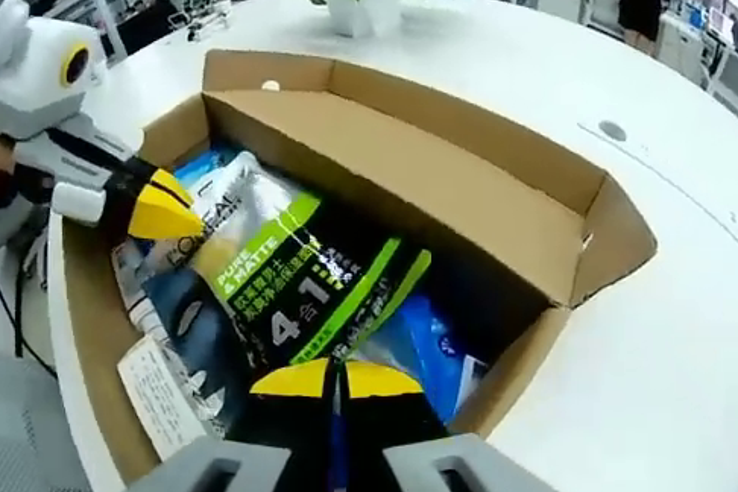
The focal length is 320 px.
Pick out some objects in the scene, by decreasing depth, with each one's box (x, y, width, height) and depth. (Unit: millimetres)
1. dark blue package: [143, 269, 111, 162], 147 mm
2. black and green bag: [202, 193, 229, 174], 144 mm
3. cardboard box: [64, 52, 592, 431], 133 mm
4. blue plastic package: [352, 293, 134, 129], 126 mm

